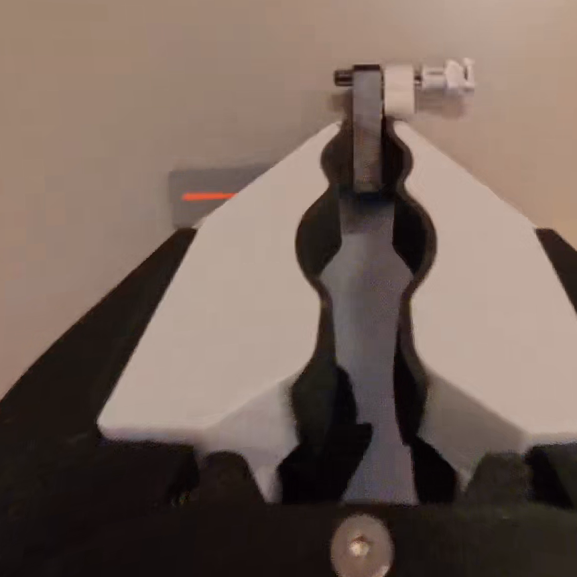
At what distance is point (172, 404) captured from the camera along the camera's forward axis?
2.87 inches

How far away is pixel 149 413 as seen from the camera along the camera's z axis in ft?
0.238

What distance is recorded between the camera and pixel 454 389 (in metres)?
0.070

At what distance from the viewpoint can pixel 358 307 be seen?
15.9 cm

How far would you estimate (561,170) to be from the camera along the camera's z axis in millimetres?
142

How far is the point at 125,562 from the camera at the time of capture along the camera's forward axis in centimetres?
5.7

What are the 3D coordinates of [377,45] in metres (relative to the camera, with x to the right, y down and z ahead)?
(0.027, -0.072, 0.145)

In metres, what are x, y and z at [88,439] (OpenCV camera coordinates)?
(-0.022, 0.016, 0.071)

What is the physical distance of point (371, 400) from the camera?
16.3cm

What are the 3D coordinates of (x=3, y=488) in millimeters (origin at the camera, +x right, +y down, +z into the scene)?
(-29, 19, 68)

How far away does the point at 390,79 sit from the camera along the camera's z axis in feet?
0.442

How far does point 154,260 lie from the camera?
0.092 metres
